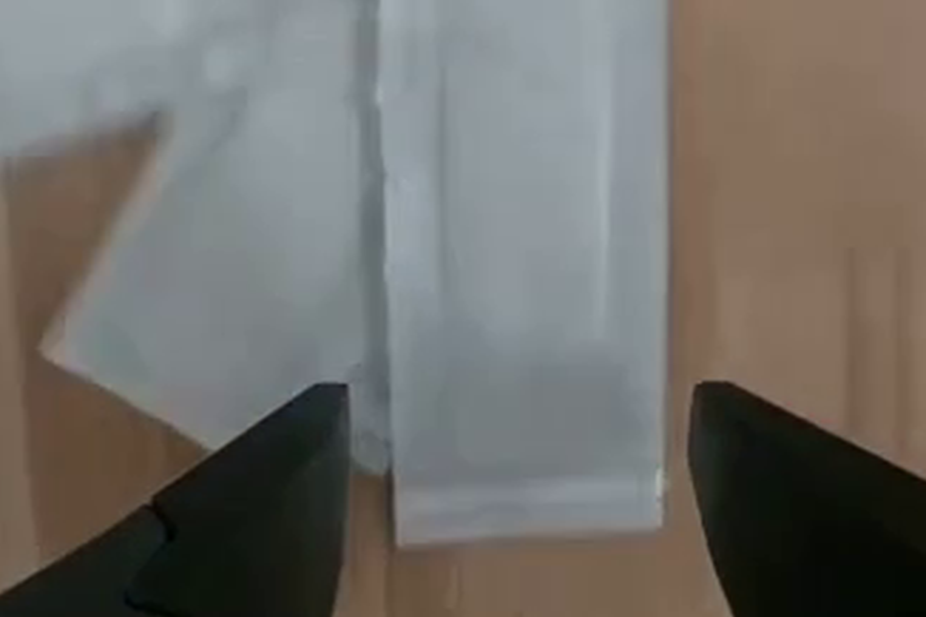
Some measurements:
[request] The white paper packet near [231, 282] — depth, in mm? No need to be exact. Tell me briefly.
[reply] I'd say 115 mm.
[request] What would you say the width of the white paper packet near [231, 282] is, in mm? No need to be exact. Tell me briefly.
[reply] Around 29 mm, I'd say.
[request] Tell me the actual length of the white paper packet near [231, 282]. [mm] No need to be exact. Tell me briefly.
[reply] It's 51 mm long.
